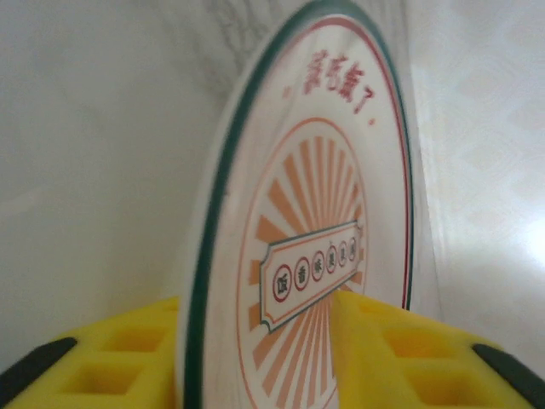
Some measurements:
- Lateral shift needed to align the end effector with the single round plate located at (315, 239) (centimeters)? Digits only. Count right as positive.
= 1.6
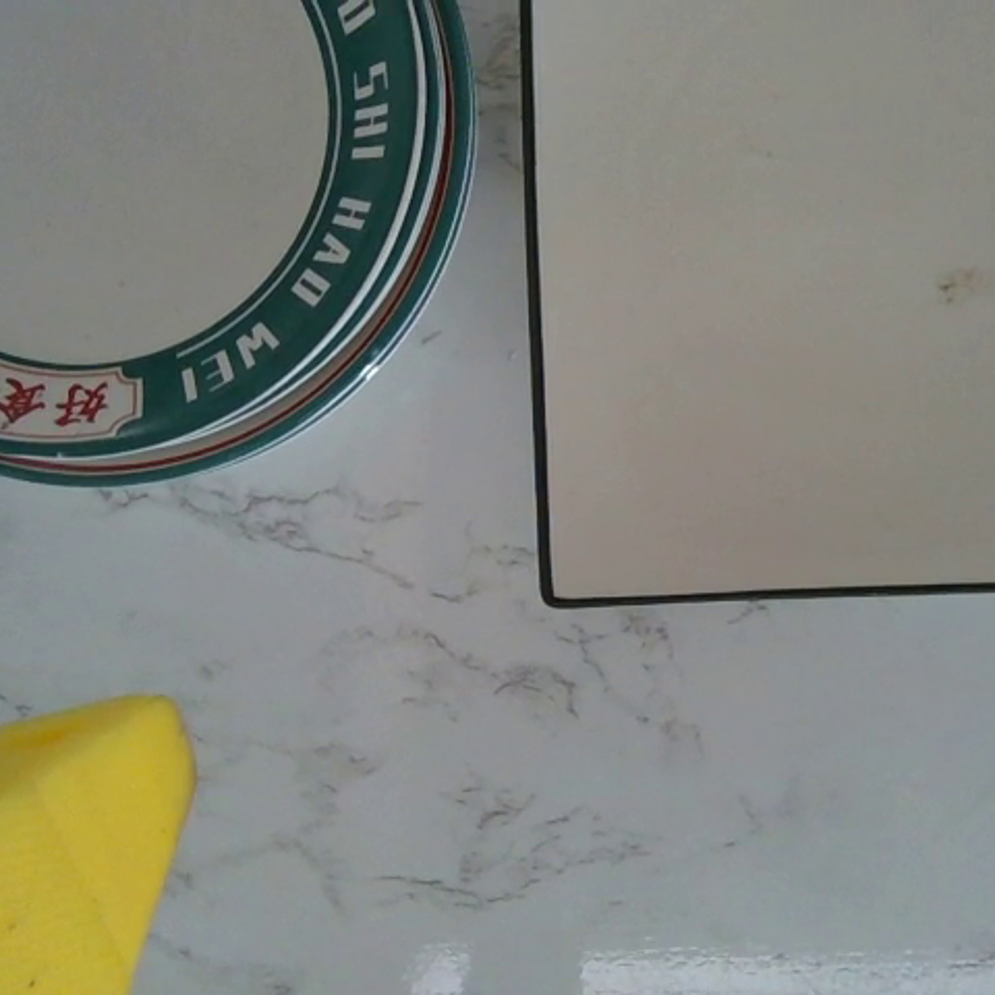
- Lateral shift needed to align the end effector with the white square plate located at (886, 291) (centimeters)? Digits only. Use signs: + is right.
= 8.5
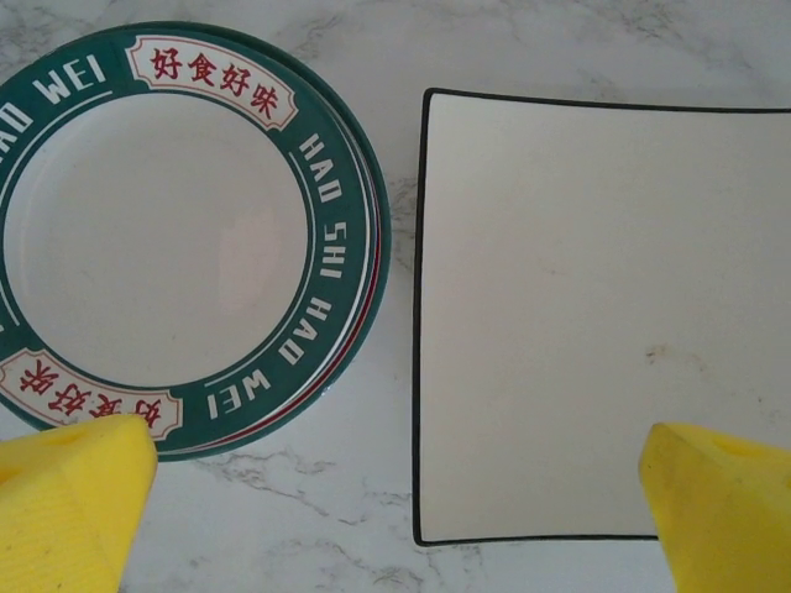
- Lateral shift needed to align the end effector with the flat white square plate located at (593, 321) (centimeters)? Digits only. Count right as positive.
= 10.0
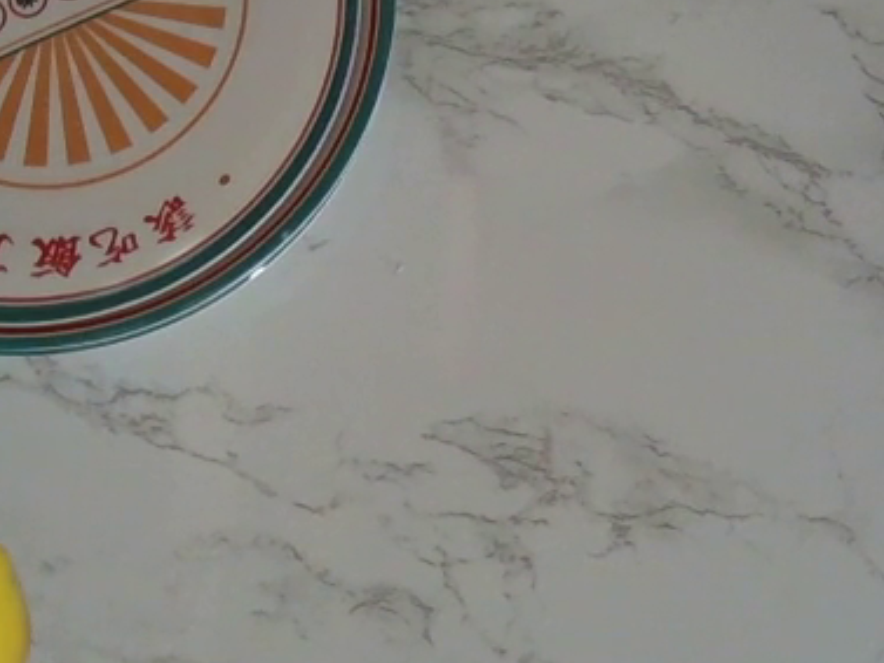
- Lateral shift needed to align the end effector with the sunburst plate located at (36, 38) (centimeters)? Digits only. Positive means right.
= -13.0
